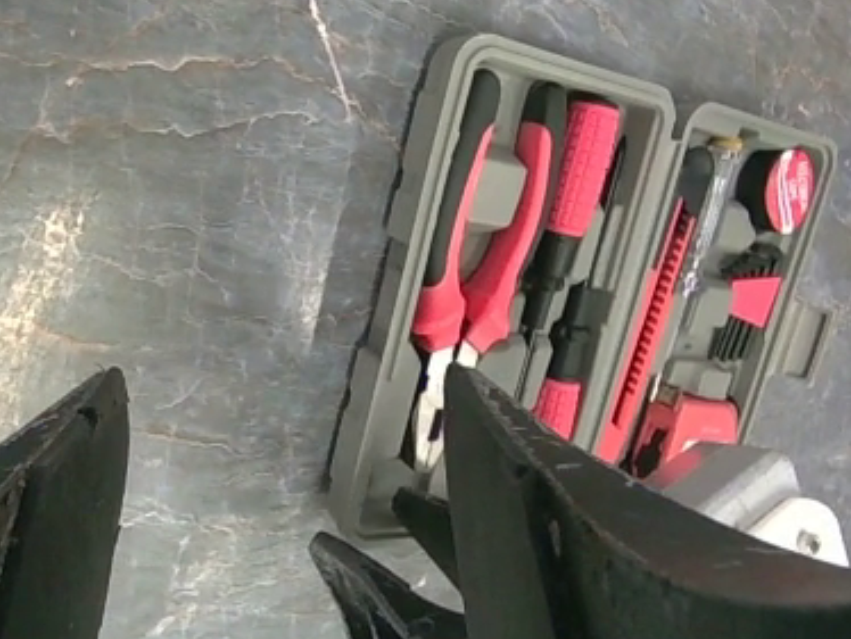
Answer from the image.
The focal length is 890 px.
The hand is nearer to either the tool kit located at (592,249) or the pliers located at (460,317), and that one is the pliers.
